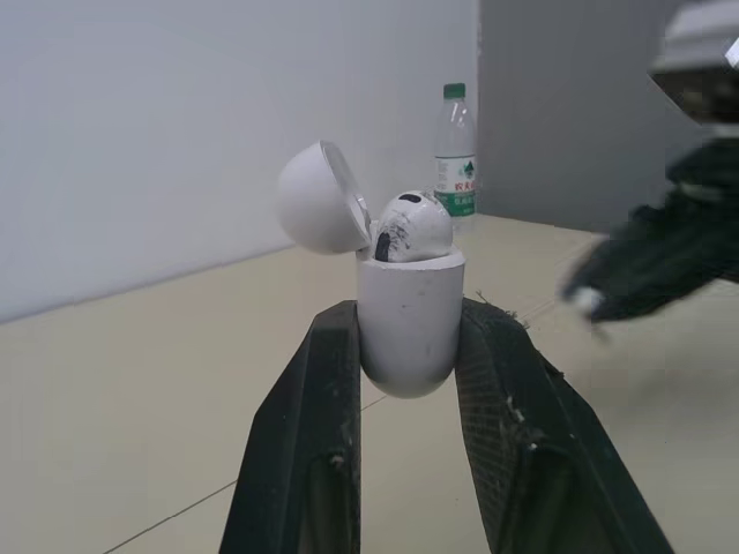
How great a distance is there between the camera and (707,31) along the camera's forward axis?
150 millimetres

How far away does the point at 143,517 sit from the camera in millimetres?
243

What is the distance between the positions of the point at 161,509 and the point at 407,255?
0.800 feet

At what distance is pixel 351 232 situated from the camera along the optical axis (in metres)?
0.080

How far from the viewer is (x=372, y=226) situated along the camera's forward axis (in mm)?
86

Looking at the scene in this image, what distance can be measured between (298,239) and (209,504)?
22.2cm

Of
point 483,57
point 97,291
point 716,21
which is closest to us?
point 716,21

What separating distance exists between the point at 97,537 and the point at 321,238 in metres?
0.247

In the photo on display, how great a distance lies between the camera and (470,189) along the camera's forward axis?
70.1cm

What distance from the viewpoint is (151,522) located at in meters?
0.240

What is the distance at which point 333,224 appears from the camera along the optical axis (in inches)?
3.11

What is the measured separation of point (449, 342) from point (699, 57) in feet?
0.480

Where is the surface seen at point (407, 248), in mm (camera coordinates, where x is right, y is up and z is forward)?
(6, 5, 81)

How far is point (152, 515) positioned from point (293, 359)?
0.231 metres

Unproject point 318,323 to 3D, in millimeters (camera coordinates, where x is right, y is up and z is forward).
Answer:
(-10, -8, 83)

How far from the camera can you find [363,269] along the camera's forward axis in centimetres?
8.4

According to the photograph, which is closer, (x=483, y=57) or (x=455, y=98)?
(x=455, y=98)

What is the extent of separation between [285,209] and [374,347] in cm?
3.0

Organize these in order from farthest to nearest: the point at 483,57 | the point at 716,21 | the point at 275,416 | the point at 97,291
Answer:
the point at 483,57 → the point at 97,291 → the point at 716,21 → the point at 275,416

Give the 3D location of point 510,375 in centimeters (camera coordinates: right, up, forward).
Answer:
(2.1, -1.5, 6.7)

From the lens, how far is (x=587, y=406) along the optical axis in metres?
0.066

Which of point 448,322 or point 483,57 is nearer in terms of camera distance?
point 448,322
